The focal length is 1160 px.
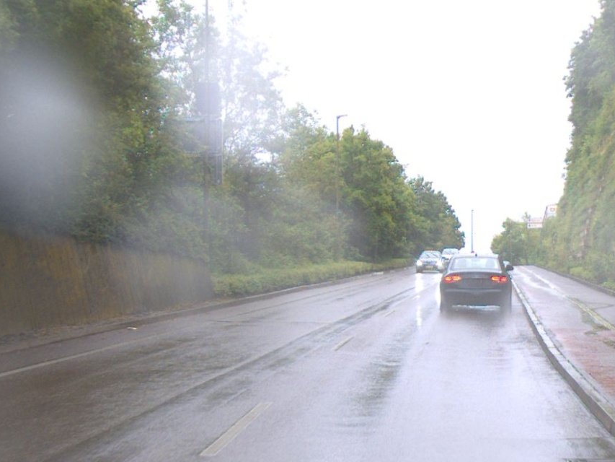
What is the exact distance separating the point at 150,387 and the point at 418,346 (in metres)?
6.22

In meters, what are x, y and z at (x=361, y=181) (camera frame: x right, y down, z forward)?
(3.31, -2.86, 70.91)

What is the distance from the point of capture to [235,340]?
759 inches

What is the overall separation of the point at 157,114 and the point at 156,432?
742 inches

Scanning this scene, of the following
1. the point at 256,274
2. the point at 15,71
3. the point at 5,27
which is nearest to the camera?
the point at 5,27

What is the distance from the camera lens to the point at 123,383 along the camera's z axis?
13174 mm

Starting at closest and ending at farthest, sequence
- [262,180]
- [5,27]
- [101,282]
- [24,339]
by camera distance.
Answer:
[5,27]
[24,339]
[101,282]
[262,180]

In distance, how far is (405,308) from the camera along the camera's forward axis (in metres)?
28.8

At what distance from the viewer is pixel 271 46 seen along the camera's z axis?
4020cm

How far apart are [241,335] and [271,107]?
2028 centimetres

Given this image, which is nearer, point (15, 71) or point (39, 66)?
point (15, 71)

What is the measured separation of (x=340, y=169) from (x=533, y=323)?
44788 millimetres

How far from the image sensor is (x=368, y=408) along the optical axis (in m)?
11.1

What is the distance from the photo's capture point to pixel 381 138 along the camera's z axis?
71808 millimetres

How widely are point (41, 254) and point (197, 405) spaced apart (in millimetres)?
9385

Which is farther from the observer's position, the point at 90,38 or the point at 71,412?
the point at 90,38

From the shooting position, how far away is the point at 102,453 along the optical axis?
8.86 metres

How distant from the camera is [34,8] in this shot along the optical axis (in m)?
14.3

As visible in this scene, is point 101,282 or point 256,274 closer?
point 101,282

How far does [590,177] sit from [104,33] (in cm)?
5649

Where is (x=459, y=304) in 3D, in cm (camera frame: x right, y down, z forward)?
(358, 165, 2725)

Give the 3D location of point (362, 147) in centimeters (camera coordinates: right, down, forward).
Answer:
(339, -487, 7158)

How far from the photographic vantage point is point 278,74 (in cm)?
4056
